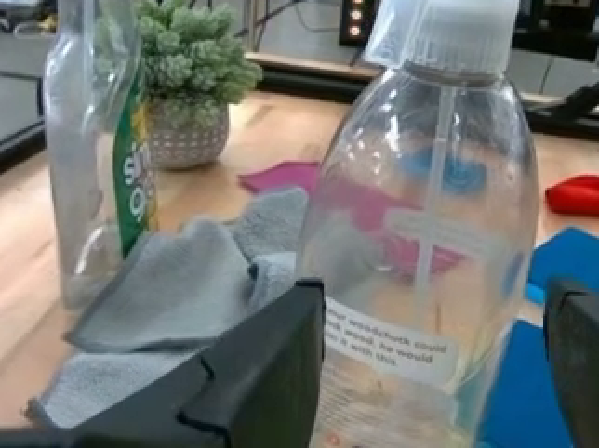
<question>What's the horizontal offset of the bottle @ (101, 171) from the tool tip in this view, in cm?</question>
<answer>Left 15.8 centimetres</answer>
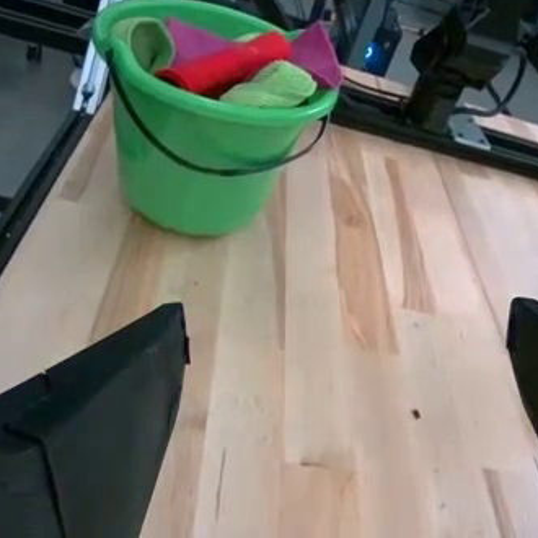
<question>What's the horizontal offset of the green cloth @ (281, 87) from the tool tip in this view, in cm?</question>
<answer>Left 2.9 centimetres</answer>
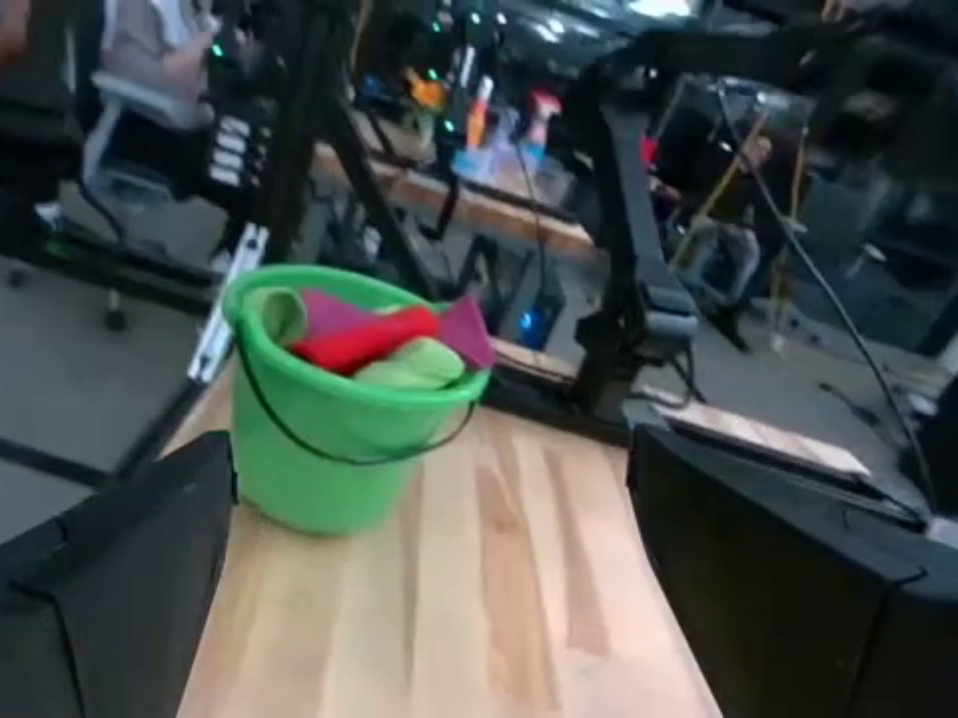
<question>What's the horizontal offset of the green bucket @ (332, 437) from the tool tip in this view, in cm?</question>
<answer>Left 4.0 centimetres</answer>
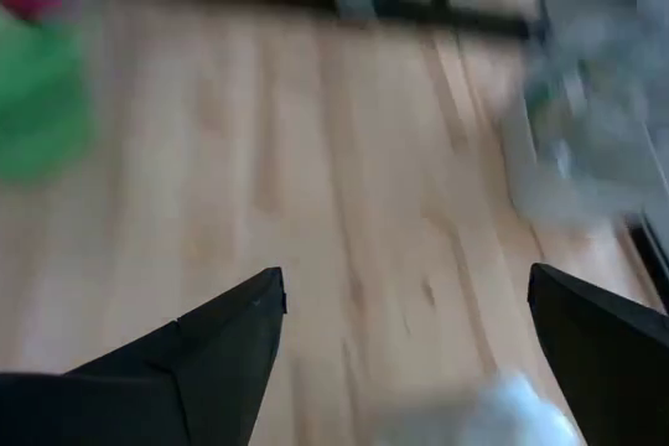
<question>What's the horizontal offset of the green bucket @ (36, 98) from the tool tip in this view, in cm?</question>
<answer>Left 23.5 centimetres</answer>
